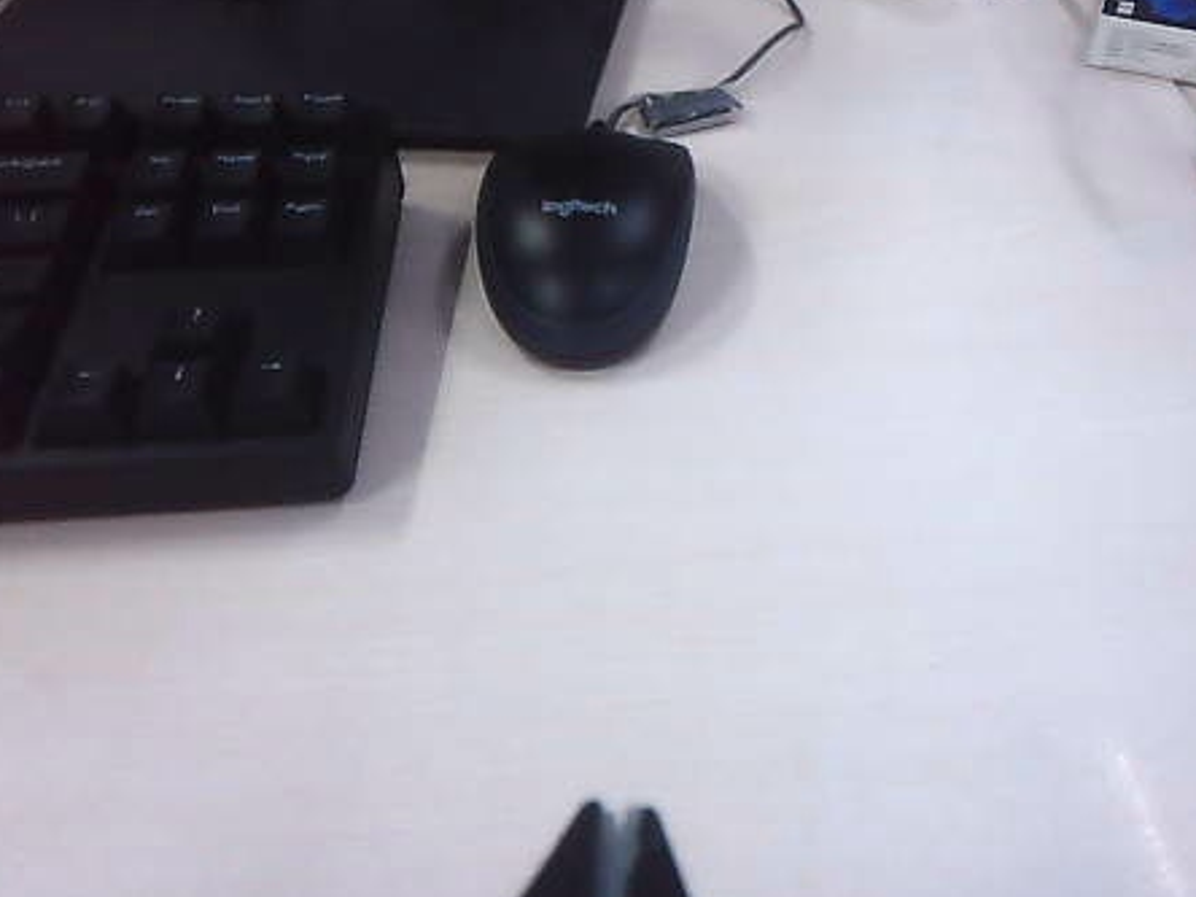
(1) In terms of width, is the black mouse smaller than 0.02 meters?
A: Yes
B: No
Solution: B: No
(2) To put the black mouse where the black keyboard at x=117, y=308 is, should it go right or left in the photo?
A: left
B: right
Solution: A: left
